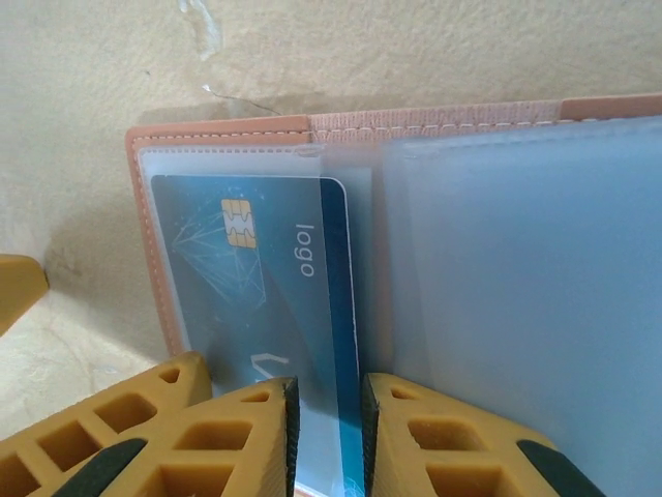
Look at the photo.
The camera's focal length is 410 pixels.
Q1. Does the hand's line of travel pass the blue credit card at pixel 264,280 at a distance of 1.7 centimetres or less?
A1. nope

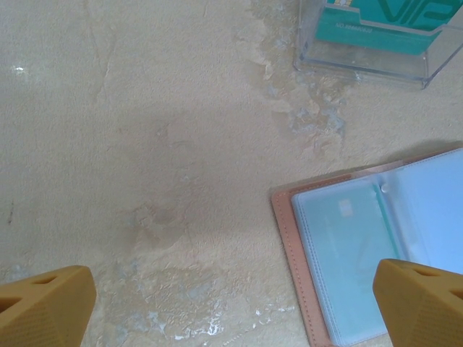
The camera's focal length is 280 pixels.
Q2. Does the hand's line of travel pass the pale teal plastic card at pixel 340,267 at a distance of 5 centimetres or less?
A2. nope

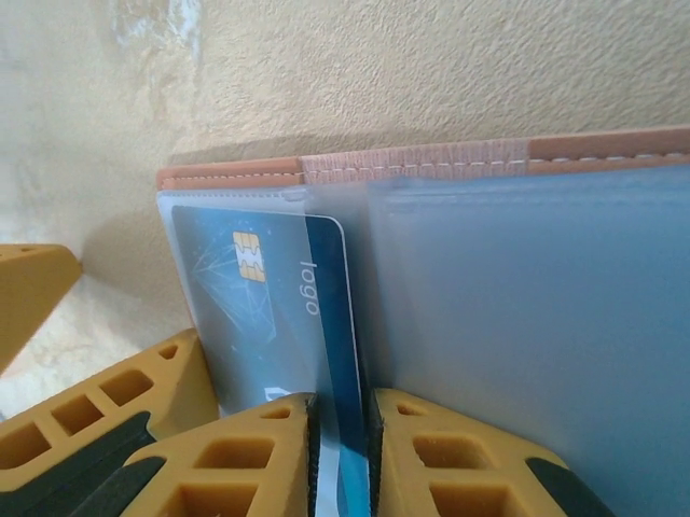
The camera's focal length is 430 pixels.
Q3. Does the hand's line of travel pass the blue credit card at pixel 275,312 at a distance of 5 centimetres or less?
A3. yep

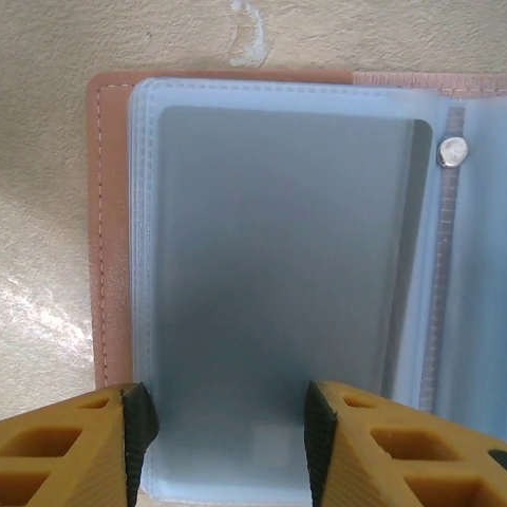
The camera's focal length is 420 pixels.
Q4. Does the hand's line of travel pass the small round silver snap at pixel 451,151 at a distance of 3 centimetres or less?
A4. nope

